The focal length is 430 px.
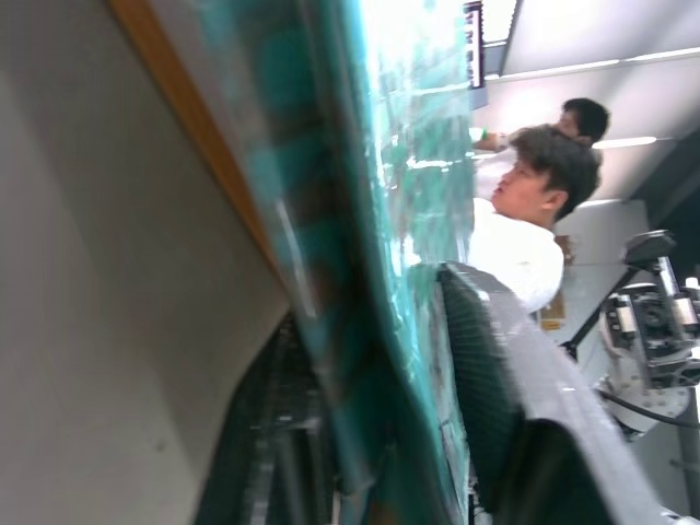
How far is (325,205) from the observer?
60 mm

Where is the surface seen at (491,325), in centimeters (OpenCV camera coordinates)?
(2.2, 1.0, 6.7)

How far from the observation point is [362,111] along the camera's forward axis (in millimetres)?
56

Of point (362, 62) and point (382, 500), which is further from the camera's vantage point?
point (382, 500)

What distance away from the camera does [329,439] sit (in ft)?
0.212

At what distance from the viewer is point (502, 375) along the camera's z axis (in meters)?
0.062

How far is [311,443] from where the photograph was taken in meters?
0.062

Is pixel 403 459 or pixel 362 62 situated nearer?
pixel 362 62

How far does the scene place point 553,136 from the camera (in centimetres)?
94.7

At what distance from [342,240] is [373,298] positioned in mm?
10

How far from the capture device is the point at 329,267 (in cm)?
6.2

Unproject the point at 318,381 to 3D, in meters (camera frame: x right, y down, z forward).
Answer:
(-0.005, 0.017, 0.063)

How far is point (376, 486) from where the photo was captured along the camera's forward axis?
0.240 feet

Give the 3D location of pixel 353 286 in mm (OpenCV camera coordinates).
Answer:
(1, 3, 65)

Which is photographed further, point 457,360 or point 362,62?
point 457,360

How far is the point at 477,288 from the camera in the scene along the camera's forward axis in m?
0.080

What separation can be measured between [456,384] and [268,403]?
0.113 feet
